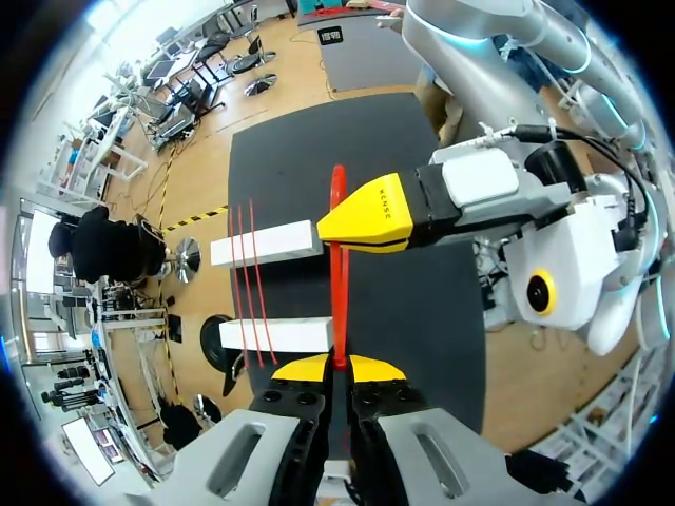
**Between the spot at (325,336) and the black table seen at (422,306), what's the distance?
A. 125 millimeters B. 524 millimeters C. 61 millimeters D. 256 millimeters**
D

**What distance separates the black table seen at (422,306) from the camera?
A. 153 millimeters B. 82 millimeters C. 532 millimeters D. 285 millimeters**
C

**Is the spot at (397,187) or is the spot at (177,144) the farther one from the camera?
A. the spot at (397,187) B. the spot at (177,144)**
B

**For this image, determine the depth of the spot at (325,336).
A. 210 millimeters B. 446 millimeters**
B

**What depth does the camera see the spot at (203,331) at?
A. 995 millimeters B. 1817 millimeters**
A

